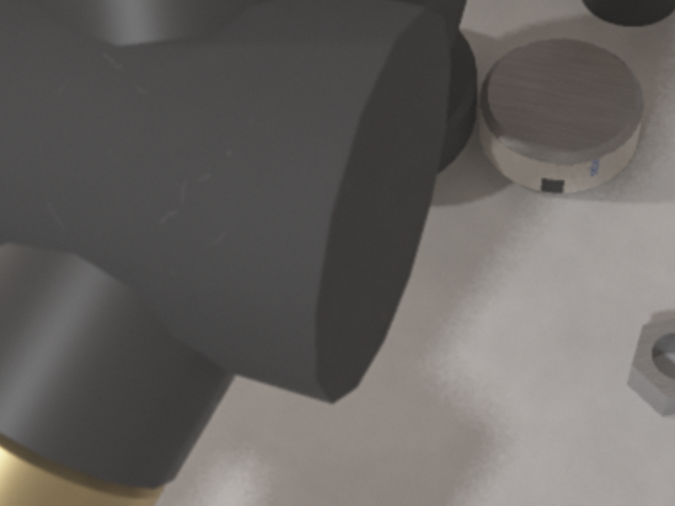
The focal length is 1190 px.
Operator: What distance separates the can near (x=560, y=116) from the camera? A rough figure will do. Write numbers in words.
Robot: Sixty-one centimetres
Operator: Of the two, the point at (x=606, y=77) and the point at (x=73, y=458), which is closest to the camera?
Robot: The point at (x=73, y=458)
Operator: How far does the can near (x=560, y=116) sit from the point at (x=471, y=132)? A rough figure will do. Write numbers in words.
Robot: Six centimetres
